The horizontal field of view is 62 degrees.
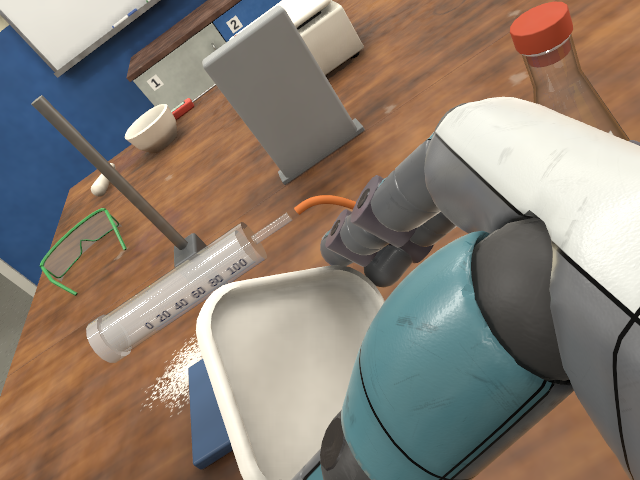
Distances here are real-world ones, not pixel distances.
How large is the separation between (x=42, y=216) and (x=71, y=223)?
189.1 centimetres

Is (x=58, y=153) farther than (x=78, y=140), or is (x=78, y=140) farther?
(x=58, y=153)

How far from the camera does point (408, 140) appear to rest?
2.159ft

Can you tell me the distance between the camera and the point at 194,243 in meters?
0.46

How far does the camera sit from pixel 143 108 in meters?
2.63

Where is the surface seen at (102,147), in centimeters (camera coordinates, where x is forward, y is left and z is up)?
(267.7, 109.6, 46.6)

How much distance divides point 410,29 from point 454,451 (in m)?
0.89

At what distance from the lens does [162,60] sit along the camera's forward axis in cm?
218.7

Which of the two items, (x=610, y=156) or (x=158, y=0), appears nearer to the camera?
(x=610, y=156)

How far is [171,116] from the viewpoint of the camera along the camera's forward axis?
114.1cm

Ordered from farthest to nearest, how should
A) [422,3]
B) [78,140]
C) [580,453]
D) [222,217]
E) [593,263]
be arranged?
[422,3] → [222,217] → [78,140] → [580,453] → [593,263]

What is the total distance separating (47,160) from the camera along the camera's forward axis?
8.678 ft

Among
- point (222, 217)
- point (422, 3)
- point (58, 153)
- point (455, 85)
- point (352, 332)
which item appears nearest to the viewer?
point (352, 332)

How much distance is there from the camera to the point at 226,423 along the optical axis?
192 millimetres

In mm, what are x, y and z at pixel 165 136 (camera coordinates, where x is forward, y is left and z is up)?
(1128, 328, 220)

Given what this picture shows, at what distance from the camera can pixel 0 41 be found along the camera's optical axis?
2.33 m

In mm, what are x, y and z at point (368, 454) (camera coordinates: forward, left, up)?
(112, -10, -45)

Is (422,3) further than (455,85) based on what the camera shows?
Yes

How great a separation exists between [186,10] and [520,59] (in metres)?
2.16

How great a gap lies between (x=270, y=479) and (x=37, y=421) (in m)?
0.60

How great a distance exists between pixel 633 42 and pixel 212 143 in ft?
2.31

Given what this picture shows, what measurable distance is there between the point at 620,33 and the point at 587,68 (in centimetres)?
6.0

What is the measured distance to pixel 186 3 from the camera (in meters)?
2.43
